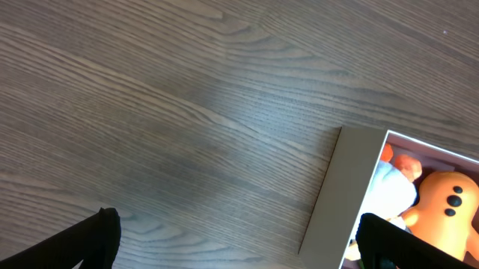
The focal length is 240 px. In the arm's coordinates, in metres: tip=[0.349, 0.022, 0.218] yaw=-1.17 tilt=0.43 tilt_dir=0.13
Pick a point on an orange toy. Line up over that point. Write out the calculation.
Orange toy: pixel (438, 220)
Where the gripper would land: (219, 153)
Gap right in the picture ≈ 0.271 m
Gap up in the picture ≈ -0.079 m
Picture right, in the arm's axes = (cos(yaw), sin(yaw)) = (cos(-1.17), sin(-1.17)) = (0.390, -0.921)
Picture up, in the arm's axes = (-sin(yaw), cos(yaw)) = (0.921, 0.390)
Move = gap right × picture right + gap up × picture up = 0.271 × (0.390, -0.921) + (-0.079) × (0.921, 0.390) = (0.033, -0.280) m
New position = tip + move = (0.349, 0.022) + (0.033, -0.280) = (0.382, -0.258) m
Distance to move = √(0.033² + (-0.280)²) = 0.282 m
Lined up before moving (within 0.02 m)? 0.282 ≥ 0.02, so no
